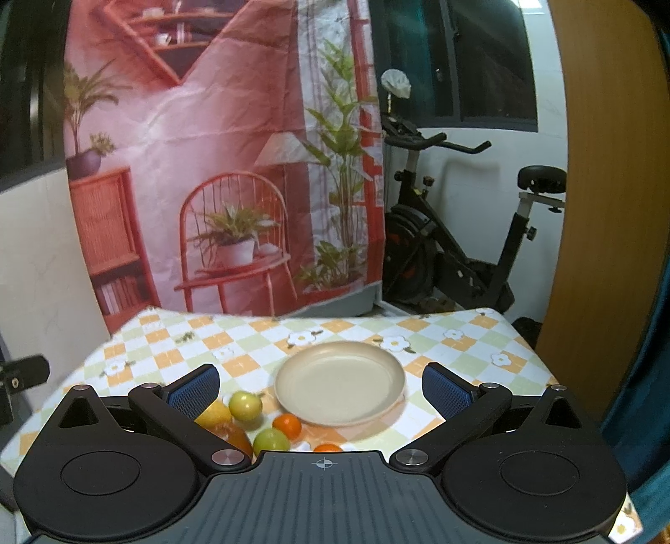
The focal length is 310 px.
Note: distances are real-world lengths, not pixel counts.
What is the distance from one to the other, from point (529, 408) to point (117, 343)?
2.476 feet

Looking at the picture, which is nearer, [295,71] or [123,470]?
[123,470]

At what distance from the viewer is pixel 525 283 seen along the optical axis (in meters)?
1.25

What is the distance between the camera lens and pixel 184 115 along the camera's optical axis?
807 millimetres

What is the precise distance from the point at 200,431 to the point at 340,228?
1.28 m

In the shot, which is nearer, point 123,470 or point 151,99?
point 123,470

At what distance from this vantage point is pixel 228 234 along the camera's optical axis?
1.04 metres

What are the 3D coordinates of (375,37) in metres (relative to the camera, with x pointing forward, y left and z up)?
(1.519, -0.357, 1.669)

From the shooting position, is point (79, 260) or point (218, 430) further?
point (79, 260)

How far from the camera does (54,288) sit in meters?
0.94

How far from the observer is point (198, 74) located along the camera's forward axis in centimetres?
77.5

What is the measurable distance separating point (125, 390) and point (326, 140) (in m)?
1.08

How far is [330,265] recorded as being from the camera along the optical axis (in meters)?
1.34

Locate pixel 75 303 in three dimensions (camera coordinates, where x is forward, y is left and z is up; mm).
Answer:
(1007, 1021, -44)

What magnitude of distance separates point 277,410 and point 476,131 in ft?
4.80

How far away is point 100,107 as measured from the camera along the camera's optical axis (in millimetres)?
638

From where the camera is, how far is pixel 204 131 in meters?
0.86
